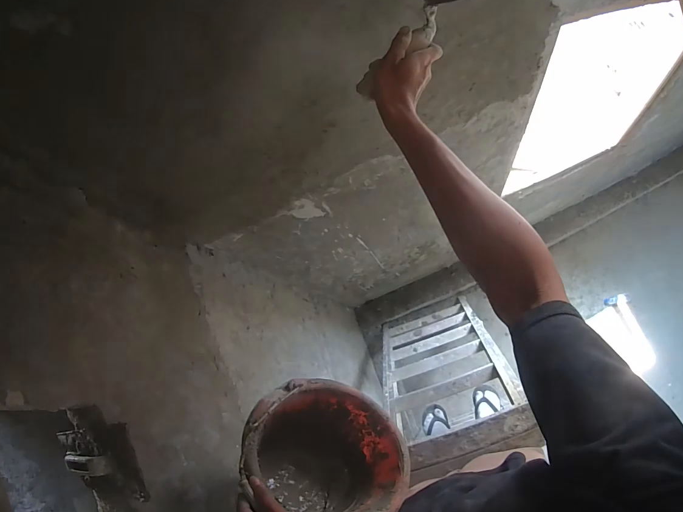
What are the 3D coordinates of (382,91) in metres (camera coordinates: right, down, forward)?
(0.044, -0.190, 0.405)

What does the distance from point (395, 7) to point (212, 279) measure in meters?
0.788

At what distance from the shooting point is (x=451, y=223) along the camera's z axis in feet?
1.256

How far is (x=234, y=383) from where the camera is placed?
875 millimetres

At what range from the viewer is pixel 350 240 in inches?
54.33

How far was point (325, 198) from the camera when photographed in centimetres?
100.5

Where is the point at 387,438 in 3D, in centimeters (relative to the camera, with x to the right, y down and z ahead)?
(7.3, 34.3, 63.9)

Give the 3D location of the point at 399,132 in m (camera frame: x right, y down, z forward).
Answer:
(0.064, -0.140, 0.404)

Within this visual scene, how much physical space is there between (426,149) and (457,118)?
0.533 meters

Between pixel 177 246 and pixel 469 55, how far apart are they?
762mm

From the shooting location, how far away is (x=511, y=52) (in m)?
0.630

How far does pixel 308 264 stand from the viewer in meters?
1.456

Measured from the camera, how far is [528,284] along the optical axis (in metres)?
0.313

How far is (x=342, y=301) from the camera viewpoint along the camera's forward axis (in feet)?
7.545

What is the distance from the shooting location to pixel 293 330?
1.410 meters
